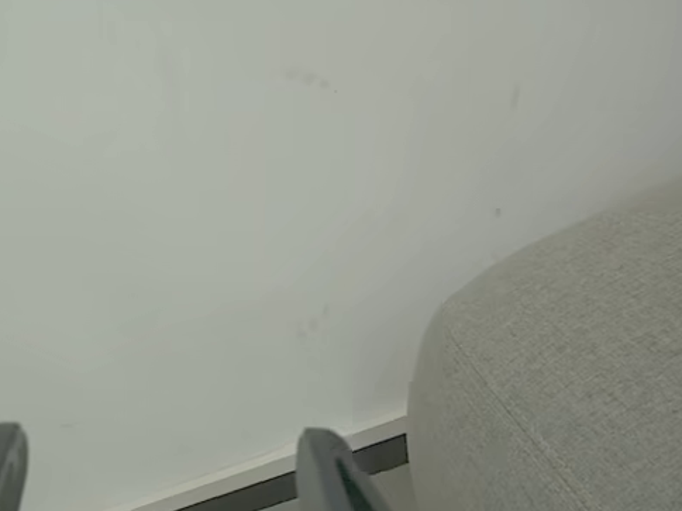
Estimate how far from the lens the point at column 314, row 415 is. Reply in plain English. 75.8 centimeters, roughly.
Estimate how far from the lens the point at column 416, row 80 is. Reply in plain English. 65.2 centimeters, roughly.
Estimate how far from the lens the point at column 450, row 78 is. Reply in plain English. 65.9 centimeters, roughly.
